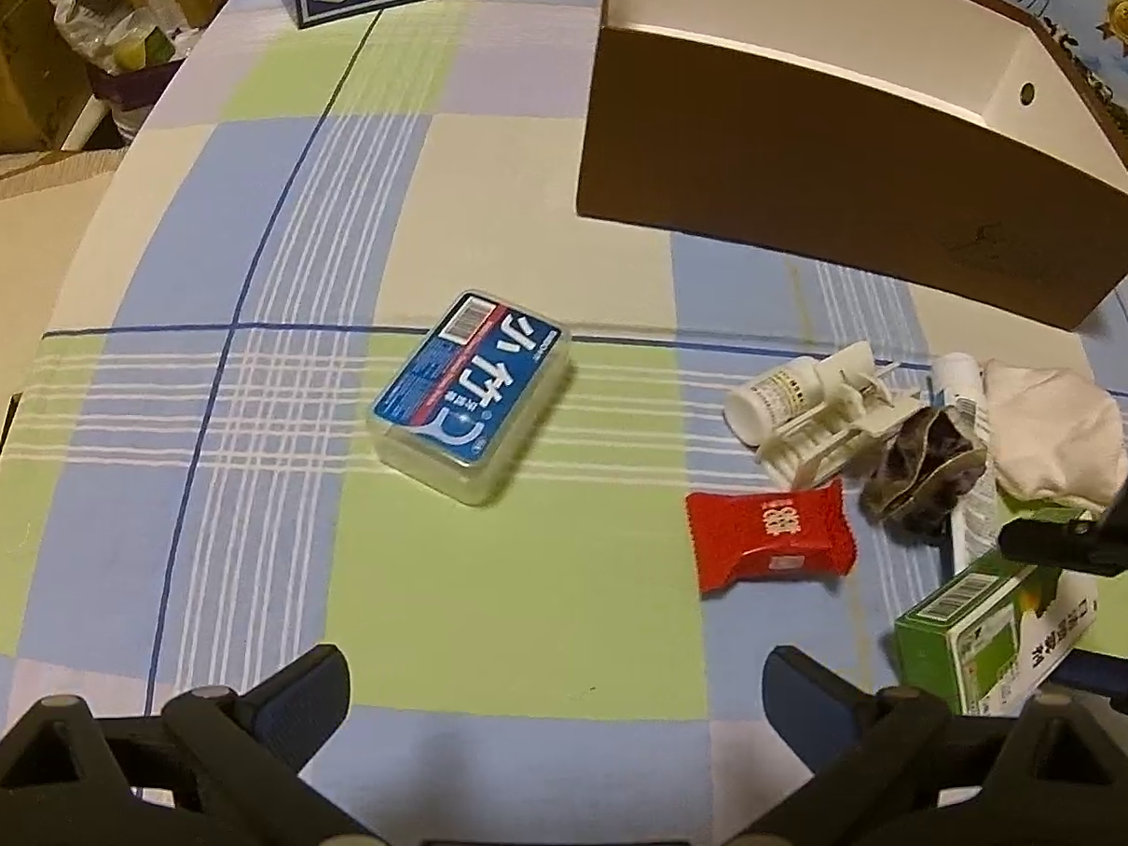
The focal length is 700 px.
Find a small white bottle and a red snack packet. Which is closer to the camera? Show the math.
Small white bottle: at (781, 395), depth ≈ 29.2 cm
Red snack packet: at (772, 539), depth ≈ 26.1 cm
Compare the depths: 26.1 < 29.2
Answer: red snack packet
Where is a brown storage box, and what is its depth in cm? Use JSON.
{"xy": [856, 166], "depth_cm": 29.5}
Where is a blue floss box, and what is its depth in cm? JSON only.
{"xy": [474, 399], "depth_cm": 27.2}
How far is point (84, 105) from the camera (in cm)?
85.2
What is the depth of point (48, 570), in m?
0.25
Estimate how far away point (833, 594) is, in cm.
27.9
